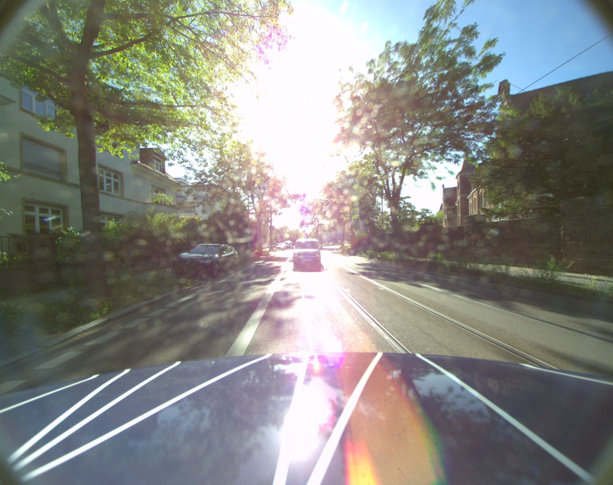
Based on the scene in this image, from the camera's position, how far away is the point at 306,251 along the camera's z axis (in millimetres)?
13797

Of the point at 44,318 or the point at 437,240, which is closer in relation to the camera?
the point at 44,318

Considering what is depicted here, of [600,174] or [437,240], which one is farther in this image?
[437,240]

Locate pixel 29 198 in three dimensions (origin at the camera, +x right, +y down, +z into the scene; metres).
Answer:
(-13.81, -2.30, 10.70)

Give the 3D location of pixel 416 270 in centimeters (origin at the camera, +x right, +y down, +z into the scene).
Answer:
(613, 142, 1213)

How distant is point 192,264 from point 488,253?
595 inches

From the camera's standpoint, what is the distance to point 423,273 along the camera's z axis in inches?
439

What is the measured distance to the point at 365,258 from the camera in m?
20.8

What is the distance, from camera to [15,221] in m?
10.1

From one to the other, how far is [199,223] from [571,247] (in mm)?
25595

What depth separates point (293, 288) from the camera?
796 cm

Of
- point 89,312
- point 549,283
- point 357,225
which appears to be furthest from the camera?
point 357,225

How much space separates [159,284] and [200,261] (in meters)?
2.00

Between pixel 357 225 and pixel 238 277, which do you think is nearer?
pixel 238 277

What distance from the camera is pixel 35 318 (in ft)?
13.1

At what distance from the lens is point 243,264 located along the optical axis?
16.1m

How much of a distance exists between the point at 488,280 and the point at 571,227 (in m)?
3.76

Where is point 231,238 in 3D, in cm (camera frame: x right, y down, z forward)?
(-963, -76, 2738)

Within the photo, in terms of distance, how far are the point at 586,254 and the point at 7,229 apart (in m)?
23.8

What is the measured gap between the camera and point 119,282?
579cm

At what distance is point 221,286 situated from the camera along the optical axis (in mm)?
8924

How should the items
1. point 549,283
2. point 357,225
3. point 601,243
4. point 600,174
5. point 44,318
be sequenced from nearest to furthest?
point 44,318 < point 549,283 < point 601,243 < point 600,174 < point 357,225

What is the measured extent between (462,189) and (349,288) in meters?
62.9
